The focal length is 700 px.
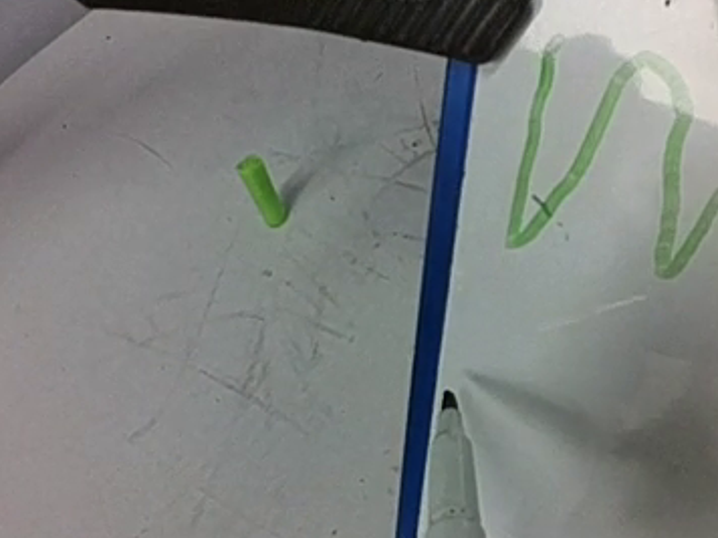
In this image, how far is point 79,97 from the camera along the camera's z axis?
45.6 cm

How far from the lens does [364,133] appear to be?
1.201 feet

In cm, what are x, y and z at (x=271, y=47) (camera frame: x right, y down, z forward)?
(-5.9, -14.3, 43.4)

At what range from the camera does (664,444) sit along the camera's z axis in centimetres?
12.3

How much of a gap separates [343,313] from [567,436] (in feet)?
0.57

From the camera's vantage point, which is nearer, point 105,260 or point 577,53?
point 577,53

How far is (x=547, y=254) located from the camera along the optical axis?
122 millimetres

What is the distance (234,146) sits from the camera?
0.38 metres

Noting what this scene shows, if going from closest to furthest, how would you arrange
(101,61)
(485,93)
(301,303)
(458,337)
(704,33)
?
(704,33) < (485,93) < (458,337) < (301,303) < (101,61)

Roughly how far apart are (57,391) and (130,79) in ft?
0.77

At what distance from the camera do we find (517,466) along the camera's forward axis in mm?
143

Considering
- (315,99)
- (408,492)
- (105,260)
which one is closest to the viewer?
(408,492)

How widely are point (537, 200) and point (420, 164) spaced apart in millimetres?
229

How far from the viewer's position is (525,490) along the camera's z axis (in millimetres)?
145

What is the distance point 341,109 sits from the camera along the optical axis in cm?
38.2

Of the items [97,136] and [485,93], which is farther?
[97,136]

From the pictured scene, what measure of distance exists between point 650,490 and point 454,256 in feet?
0.21

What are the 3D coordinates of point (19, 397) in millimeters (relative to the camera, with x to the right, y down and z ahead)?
(-170, 61, 316)

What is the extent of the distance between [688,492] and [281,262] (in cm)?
23.1

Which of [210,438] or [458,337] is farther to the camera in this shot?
[210,438]

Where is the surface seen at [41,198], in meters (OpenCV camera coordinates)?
(-0.196, -0.044, 0.400)

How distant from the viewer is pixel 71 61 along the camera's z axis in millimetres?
492

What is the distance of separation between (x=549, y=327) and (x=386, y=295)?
17.6 centimetres
